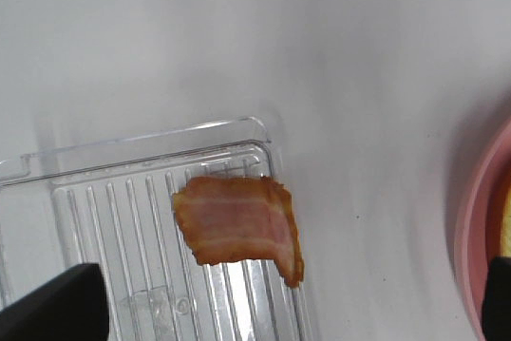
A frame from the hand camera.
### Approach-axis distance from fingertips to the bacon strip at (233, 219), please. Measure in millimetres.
133 millimetres

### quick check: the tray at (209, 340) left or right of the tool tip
left

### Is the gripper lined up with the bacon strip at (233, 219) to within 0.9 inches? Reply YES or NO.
NO

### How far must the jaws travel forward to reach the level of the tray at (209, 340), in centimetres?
11.6 centimetres

